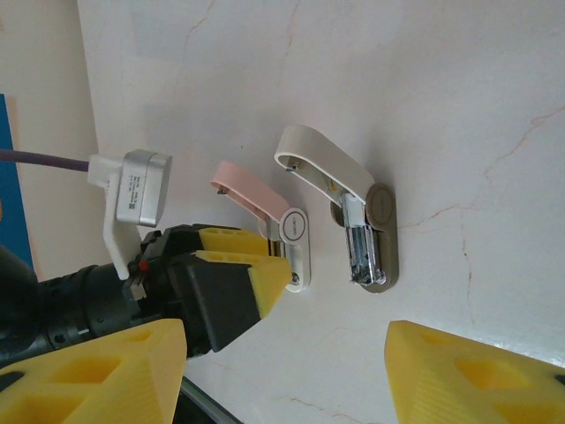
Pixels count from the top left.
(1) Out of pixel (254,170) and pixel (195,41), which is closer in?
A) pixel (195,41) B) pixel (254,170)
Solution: B
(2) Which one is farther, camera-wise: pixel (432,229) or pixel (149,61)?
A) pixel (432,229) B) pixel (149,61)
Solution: B
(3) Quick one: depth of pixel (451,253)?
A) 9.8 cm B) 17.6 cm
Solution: B
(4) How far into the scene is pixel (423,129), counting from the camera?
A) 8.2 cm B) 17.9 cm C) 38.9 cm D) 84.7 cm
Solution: B
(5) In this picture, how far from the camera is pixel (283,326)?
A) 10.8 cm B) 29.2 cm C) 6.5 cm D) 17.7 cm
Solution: B
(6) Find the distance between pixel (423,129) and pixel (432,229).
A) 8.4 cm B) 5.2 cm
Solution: B
